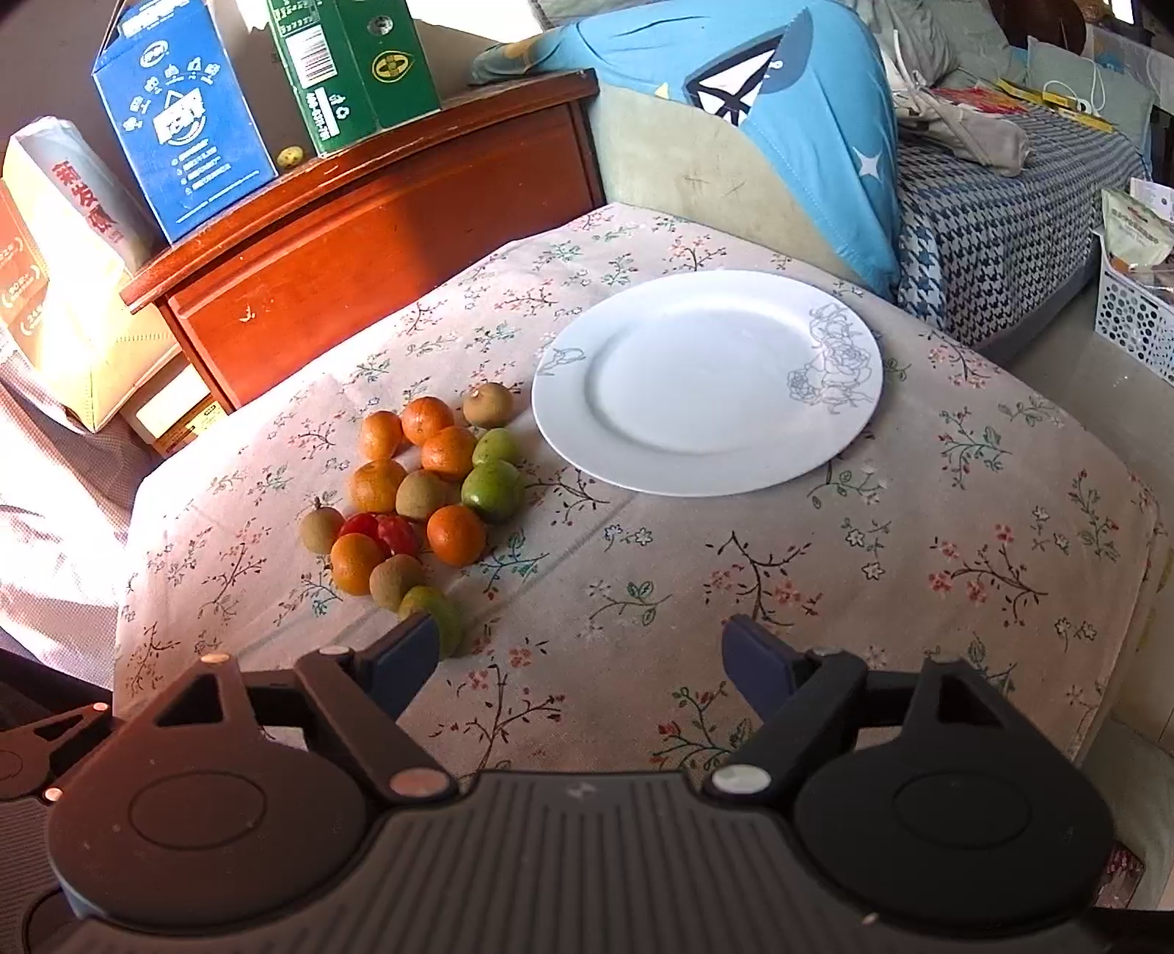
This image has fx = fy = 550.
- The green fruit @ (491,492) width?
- Roughly 3.0cm.
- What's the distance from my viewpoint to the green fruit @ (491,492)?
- Its depth is about 26.6cm.
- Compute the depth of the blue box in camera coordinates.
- Approximately 37.0cm.
